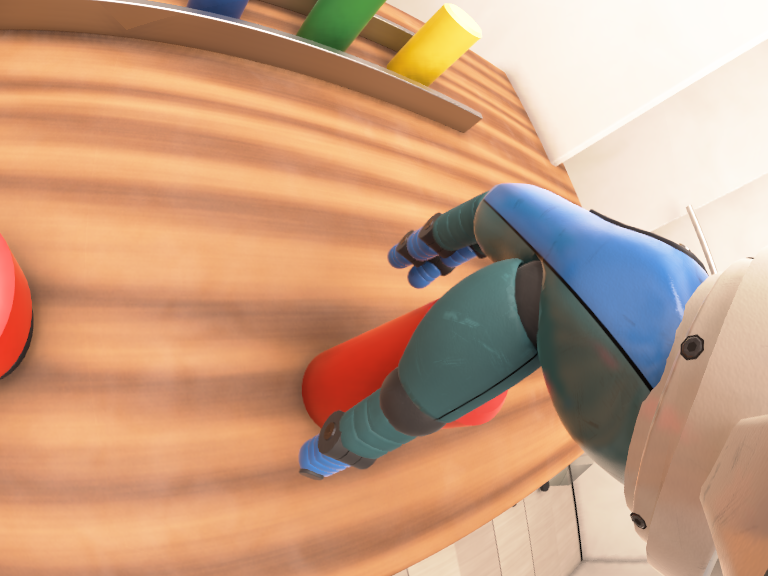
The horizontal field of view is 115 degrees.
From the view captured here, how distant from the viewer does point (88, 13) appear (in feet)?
0.571

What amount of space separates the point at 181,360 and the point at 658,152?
5.022 ft

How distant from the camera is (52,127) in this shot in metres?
0.164

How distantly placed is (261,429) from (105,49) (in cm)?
30.2

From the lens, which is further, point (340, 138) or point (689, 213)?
point (689, 213)

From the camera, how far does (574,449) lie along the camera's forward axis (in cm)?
36.6

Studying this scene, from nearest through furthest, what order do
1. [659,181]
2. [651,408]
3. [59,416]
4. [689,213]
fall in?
[651,408] < [59,416] < [689,213] < [659,181]

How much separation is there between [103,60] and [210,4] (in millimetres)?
107

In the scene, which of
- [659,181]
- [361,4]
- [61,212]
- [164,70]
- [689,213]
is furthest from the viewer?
[659,181]

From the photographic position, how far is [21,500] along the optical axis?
0.102 meters

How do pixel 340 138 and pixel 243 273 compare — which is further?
pixel 340 138

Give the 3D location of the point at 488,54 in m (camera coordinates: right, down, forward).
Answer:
(0.232, -0.519, 0.717)

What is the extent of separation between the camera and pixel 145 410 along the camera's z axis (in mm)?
160

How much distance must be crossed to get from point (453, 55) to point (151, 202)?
0.341m

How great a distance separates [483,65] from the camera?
62.0 cm

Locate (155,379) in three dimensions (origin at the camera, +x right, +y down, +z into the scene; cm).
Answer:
(-11.8, 4.7, 16.9)

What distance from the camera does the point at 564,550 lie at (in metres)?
1.436

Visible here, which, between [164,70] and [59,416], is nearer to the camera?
[59,416]

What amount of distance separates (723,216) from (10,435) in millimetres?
1915

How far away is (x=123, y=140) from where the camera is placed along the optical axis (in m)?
0.194

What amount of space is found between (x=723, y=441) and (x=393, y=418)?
0.084 metres

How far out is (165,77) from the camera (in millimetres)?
226

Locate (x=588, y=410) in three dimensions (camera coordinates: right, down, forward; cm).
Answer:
(3.7, 2.2, 5.9)
